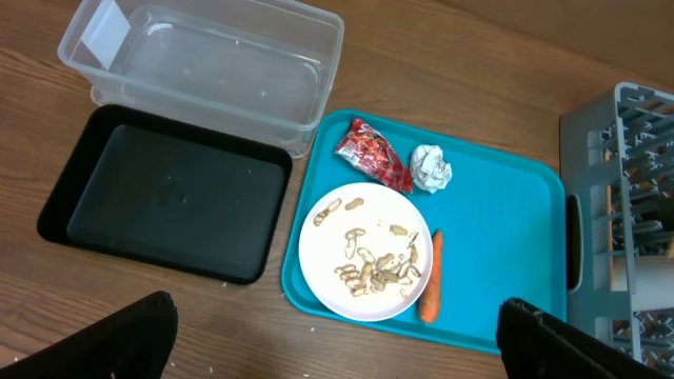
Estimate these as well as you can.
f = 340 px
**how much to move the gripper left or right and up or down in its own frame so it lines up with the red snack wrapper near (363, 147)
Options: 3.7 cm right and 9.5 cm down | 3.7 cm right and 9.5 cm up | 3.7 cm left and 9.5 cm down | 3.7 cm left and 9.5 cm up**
3.7 cm right and 9.5 cm down

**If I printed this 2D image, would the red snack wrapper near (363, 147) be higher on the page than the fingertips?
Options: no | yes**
yes

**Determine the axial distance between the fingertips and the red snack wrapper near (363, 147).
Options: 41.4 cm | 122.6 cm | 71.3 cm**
41.4 cm

